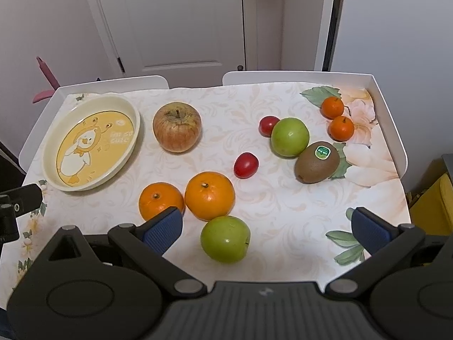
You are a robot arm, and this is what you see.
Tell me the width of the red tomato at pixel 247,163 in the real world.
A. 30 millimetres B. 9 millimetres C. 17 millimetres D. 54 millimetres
A
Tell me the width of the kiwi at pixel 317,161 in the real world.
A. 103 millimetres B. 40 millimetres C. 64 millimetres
C
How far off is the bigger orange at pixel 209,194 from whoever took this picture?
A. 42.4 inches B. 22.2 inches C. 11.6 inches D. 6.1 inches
C
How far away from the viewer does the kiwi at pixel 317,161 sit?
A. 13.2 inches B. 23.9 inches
A
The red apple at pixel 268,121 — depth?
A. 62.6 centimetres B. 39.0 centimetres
B
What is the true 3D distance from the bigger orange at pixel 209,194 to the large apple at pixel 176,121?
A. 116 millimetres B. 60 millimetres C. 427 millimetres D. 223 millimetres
A
